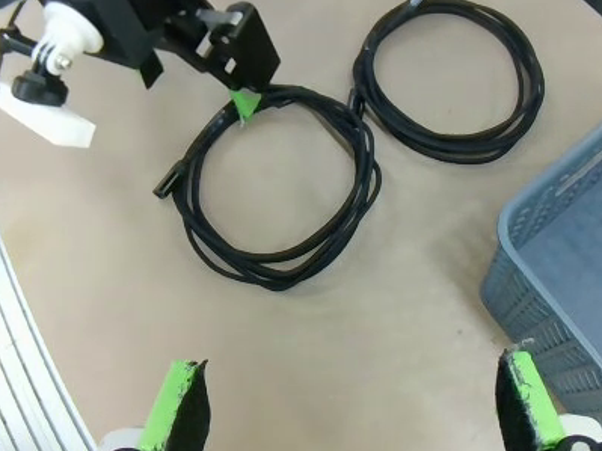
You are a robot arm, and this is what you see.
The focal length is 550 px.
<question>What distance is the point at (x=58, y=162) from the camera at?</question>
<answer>18.8 in.</answer>
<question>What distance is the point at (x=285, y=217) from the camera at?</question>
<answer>16.8 in.</answer>
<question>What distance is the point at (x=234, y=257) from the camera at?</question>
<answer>16.1 in.</answer>
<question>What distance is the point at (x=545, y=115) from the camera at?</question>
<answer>17.0 in.</answer>
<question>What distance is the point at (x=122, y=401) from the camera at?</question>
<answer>15.5 in.</answer>
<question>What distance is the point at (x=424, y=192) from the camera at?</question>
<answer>16.5 in.</answer>
